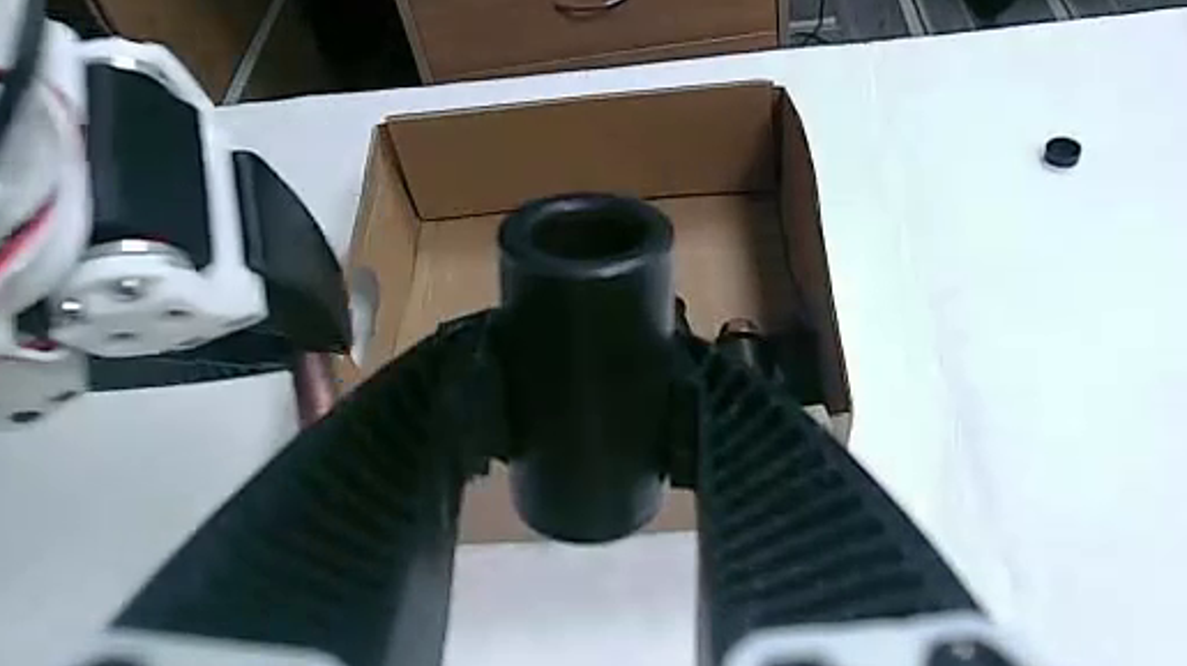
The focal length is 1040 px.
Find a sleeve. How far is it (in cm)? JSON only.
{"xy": [584, 316], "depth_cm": 12.4}
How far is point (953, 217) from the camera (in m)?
0.49
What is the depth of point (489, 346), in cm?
13.3
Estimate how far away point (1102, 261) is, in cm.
46.3
